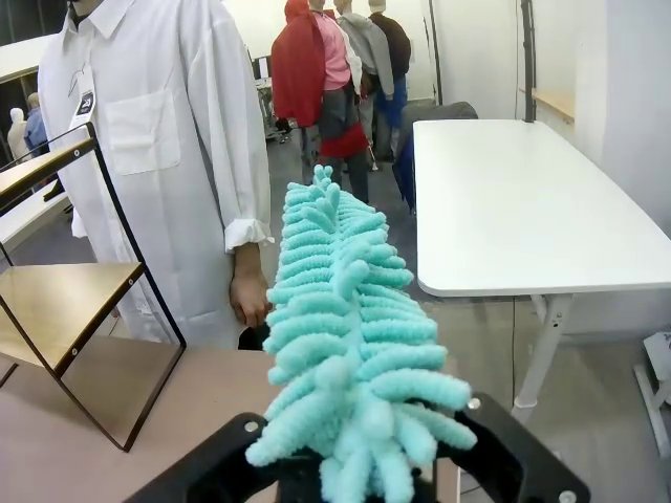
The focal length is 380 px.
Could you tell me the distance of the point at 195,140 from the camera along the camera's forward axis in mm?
580

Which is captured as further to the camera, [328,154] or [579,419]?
[328,154]

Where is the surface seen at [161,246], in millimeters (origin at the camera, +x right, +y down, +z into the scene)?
(-312, -23, 630)

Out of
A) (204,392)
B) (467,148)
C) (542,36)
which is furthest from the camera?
(542,36)

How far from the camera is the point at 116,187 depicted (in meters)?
0.56

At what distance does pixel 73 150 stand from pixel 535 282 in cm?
68.4

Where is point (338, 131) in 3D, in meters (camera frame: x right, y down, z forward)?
(0.015, -0.819, 2.322)

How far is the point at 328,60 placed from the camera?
209.7 cm

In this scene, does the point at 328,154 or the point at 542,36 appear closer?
the point at 328,154

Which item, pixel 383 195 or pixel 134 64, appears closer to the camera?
pixel 134 64

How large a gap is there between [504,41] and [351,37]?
1.50 m

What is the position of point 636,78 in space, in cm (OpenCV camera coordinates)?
(102.6, -61.9, 87.7)

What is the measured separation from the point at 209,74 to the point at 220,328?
49.1cm

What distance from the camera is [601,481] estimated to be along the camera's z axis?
2.893 feet

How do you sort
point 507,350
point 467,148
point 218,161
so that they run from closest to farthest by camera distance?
point 218,161, point 467,148, point 507,350

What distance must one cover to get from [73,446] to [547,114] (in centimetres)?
247.5

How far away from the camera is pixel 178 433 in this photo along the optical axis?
0.42 meters

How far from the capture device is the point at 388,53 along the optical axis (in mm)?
2940

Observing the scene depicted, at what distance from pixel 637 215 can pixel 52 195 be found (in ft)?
8.07

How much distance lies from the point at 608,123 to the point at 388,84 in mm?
2329

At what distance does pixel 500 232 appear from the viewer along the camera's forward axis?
2.329 feet

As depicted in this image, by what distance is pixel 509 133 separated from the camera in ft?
4.16

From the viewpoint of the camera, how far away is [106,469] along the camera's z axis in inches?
14.52
